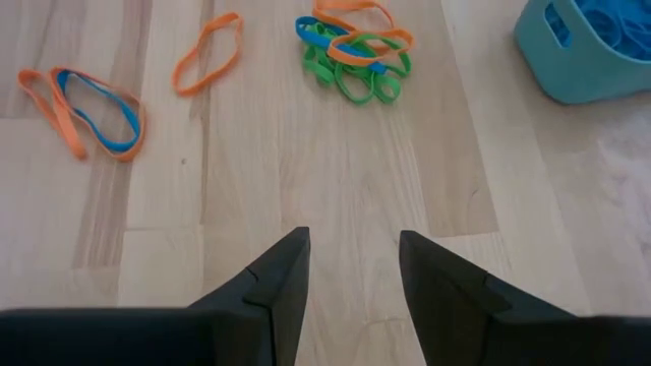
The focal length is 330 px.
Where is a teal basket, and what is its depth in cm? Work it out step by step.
Position in the image: (584, 72)
Endpoints: (548, 95), (596, 35)
Size in pixels = √((596 − 548)² + (95 − 35)²) = 77 px
Physical size ≈ 5.3 cm
Distance from the camera = focal length × physical size ÷ size in pixels = 330 × 5.3 ÷ 77 = 22.7 cm
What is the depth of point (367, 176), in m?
0.219
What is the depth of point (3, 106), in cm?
21.6
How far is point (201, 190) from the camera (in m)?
0.207
